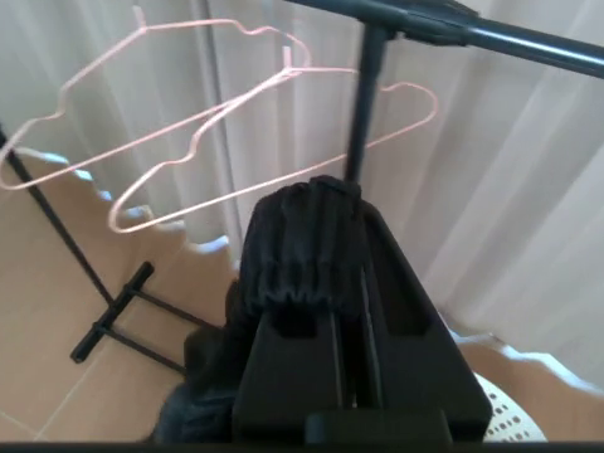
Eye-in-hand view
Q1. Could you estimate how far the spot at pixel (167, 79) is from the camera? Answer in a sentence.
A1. In camera coordinates, the spot at pixel (167, 79) has a depth of 104 centimetres.

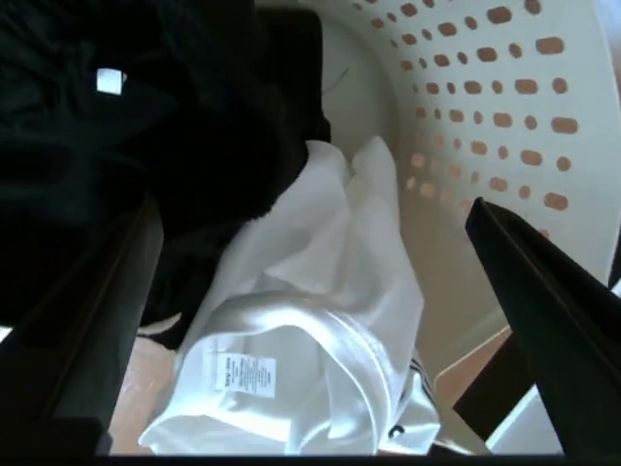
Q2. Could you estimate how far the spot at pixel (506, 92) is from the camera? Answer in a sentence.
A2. In camera coordinates, the spot at pixel (506, 92) has a depth of 42 centimetres.

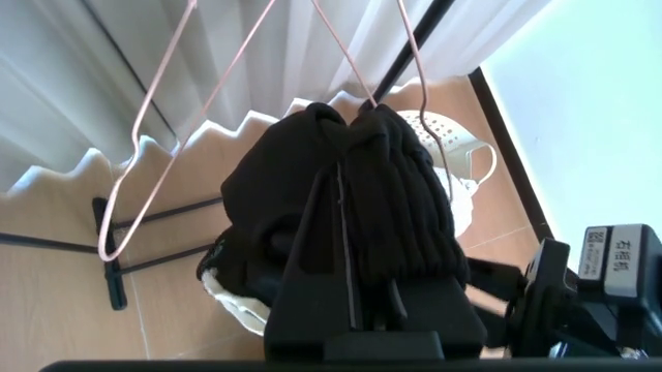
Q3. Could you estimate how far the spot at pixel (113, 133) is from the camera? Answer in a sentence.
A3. In camera coordinates, the spot at pixel (113, 133) has a depth of 113 centimetres.

